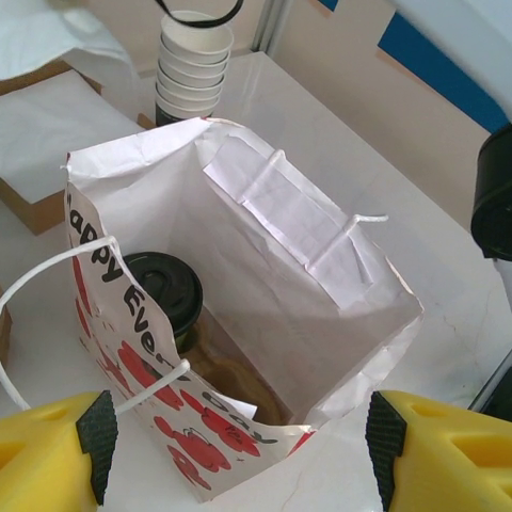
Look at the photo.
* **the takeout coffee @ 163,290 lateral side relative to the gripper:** left
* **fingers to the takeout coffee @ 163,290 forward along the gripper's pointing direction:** 23.9 centimetres
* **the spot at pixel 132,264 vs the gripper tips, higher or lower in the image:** higher
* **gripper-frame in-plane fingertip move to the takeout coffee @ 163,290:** 6.2 centimetres left, 10.9 centimetres down
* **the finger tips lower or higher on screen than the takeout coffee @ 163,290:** lower
